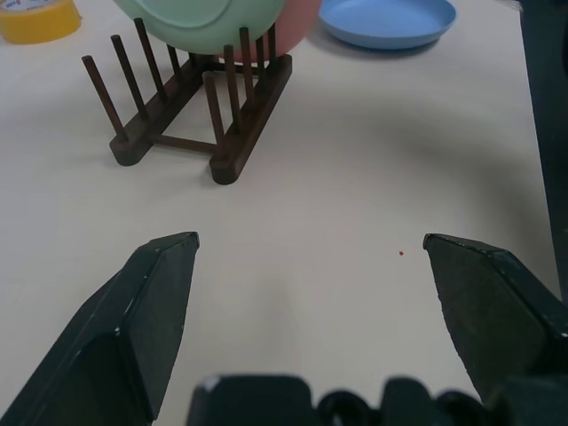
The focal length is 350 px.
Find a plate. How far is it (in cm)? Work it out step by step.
Location: (397, 17)
Edge pixels: (324, 24), (451, 24)
Size in the image = 451 - 324 = 127 px
Physical size: about 16.0 cm
Depth = focal length * physical size / size in the image = 350 * 16.0 / 127 = 44.1 cm
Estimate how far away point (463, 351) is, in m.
0.083
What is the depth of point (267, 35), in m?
0.346
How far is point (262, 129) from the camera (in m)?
0.331
